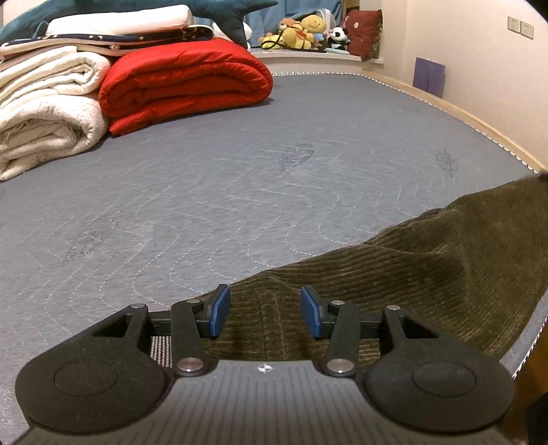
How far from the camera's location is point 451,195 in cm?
41.4

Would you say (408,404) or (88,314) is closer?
(408,404)

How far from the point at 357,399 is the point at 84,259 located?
15.88 inches

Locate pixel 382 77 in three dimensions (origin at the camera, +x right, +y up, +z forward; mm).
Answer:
(699, 925, 1227)

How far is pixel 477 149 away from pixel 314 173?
66.5cm

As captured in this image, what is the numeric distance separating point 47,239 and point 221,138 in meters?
0.464

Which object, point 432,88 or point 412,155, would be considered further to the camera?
point 432,88

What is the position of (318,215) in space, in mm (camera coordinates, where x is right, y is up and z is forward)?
(76, 21, 375)

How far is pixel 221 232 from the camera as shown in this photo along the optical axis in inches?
13.88

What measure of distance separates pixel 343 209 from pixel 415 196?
16.1 centimetres

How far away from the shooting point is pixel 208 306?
4.19 inches

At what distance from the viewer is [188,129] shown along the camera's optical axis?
2.197 ft

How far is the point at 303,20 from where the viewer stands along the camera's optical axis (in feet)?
3.966

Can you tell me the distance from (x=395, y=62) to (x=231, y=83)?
4.355 feet

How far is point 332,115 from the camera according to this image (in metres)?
0.728

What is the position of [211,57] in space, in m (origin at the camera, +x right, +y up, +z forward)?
(-0.168, 0.513, 0.621)

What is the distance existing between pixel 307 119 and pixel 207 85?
334 mm

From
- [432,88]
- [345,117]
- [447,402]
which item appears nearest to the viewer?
[447,402]

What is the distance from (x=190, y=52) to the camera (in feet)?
1.951

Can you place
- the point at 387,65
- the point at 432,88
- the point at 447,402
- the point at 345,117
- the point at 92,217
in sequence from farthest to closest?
the point at 387,65 > the point at 432,88 > the point at 345,117 > the point at 92,217 > the point at 447,402

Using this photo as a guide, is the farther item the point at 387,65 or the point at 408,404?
the point at 387,65

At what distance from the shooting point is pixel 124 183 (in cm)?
46.6

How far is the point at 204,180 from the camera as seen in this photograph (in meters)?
0.458
